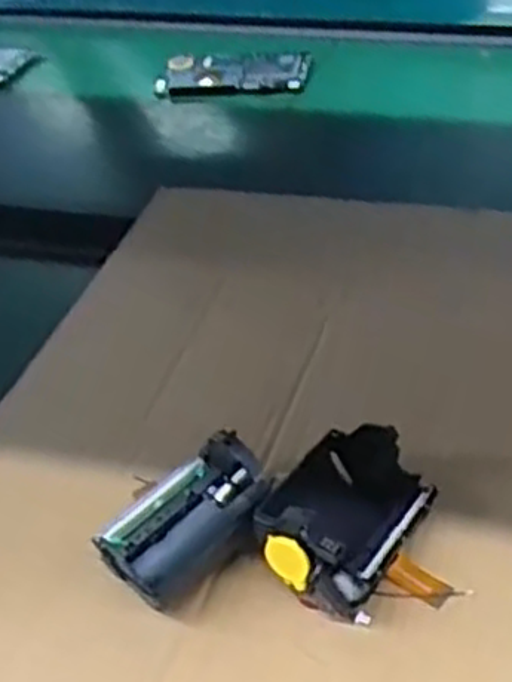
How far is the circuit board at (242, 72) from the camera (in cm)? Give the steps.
Opposite edges: (158, 76), (310, 72)
True span ≈ 12.2 cm
Apparent span = sqrt((310 - 158)^2 + (76 - 72)^2) = 152 px
Focal length ≈ 950 px
Depth = focal length * true span / apparent span = 950 * 12.2 / 152 = 76.2 cm
